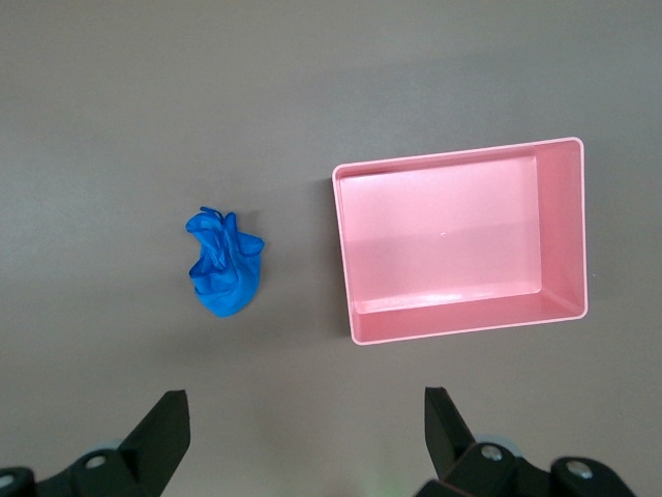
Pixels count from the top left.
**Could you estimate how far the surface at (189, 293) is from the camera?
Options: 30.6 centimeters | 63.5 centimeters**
63.5 centimeters

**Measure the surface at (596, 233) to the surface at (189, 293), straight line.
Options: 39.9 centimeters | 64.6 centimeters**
64.6 centimeters

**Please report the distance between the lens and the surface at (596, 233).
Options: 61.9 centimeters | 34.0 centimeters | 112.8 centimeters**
61.9 centimeters

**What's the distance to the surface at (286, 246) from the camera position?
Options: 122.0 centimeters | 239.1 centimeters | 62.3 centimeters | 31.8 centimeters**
62.3 centimeters

